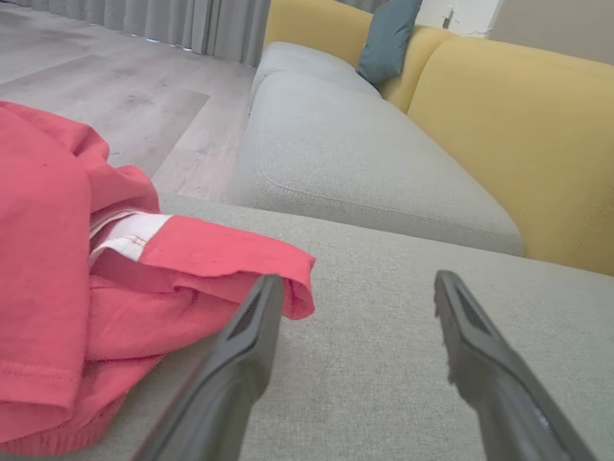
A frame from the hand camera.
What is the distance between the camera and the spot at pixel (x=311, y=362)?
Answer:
approx. 0.265 m
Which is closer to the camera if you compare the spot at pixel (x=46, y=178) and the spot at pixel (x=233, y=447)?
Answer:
the spot at pixel (x=233, y=447)
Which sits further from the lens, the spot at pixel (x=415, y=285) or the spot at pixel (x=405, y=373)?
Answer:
the spot at pixel (x=415, y=285)
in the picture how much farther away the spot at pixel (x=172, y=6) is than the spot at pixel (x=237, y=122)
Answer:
approx. 1.282 m
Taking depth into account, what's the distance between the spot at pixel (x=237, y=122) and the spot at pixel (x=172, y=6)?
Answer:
approx. 1.933 m
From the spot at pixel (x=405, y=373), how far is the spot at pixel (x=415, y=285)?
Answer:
approx. 0.120 m
